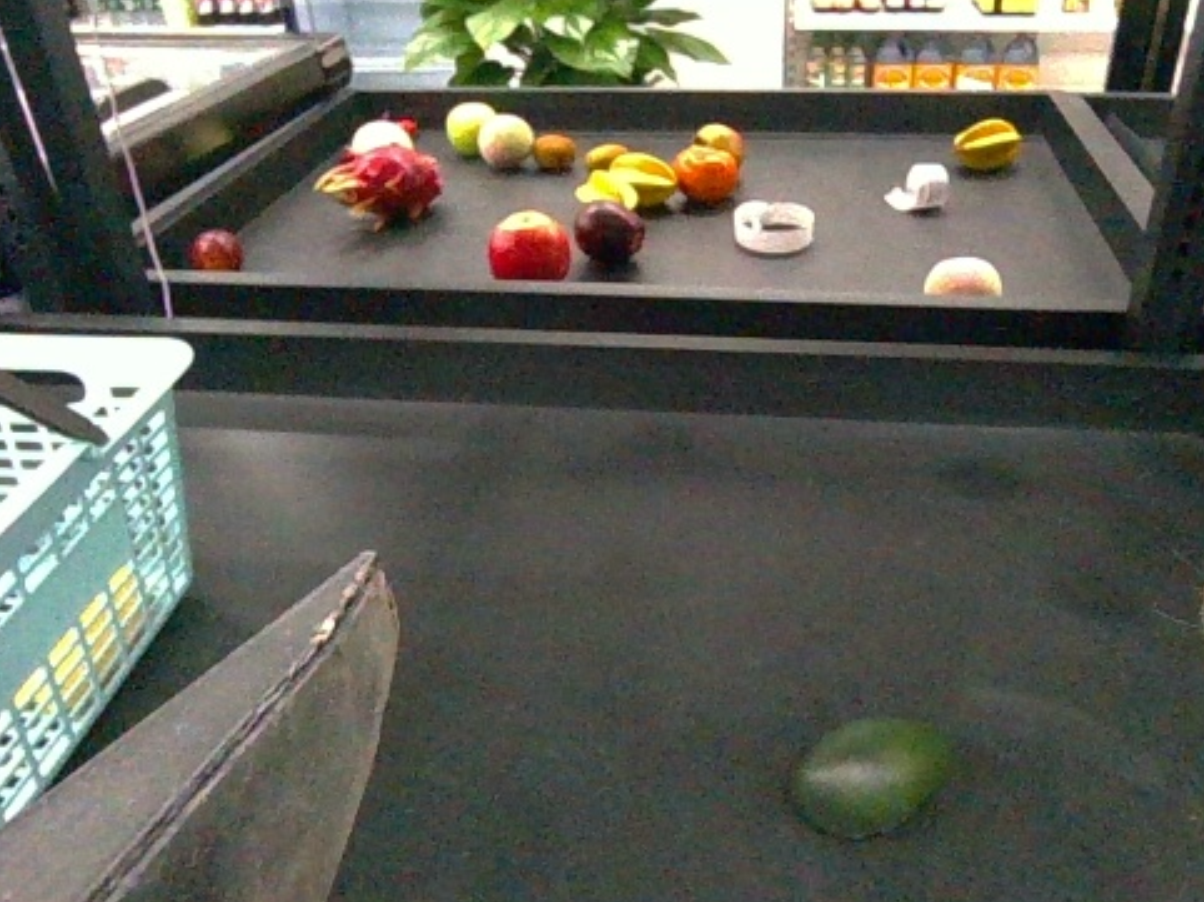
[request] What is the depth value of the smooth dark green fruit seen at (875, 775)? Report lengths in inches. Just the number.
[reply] 21.0
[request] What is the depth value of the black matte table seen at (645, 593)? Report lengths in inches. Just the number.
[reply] 28.2
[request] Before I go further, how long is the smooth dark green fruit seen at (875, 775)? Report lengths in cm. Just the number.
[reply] 9.3
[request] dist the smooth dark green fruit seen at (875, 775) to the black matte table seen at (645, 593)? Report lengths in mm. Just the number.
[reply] 231
